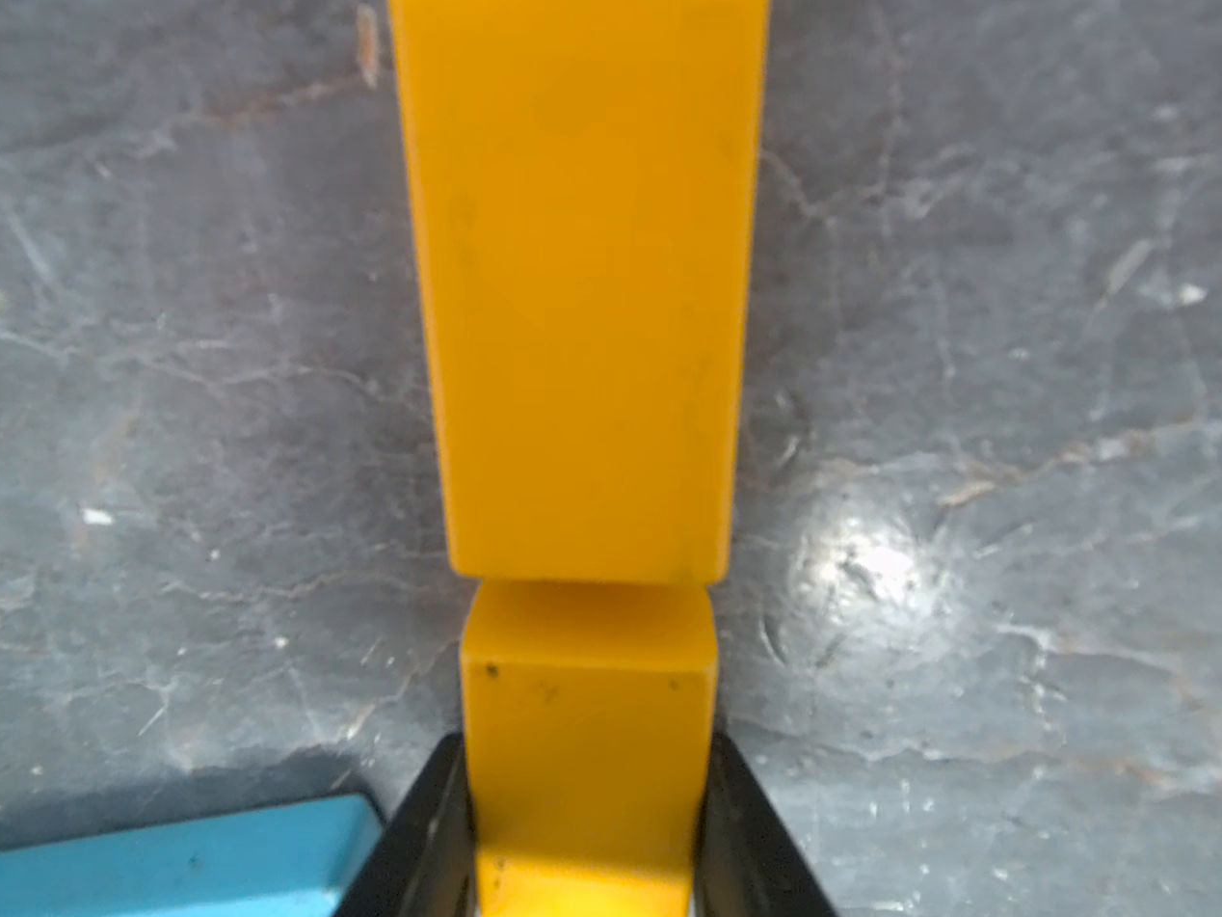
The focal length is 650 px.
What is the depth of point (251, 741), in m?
0.10
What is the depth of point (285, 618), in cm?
9.2
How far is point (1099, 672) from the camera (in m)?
0.08
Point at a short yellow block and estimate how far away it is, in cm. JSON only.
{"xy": [587, 748], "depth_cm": 7.7}
